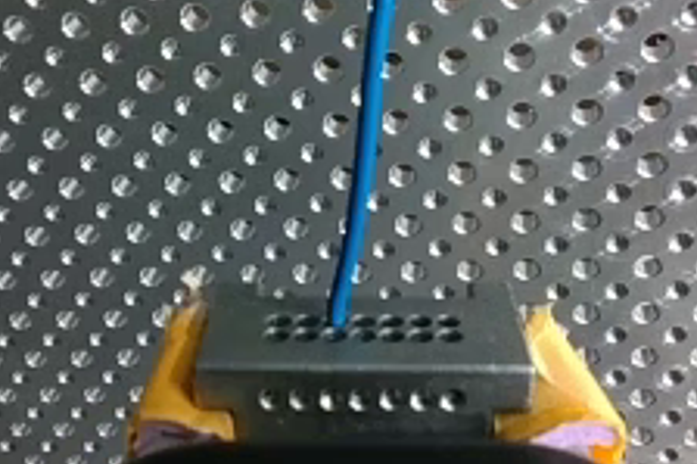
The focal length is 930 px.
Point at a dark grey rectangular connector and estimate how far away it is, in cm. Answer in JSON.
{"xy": [406, 375], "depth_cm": 11.1}
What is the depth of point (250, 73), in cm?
30.3
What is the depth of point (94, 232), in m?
0.35
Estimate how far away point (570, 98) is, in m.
0.29
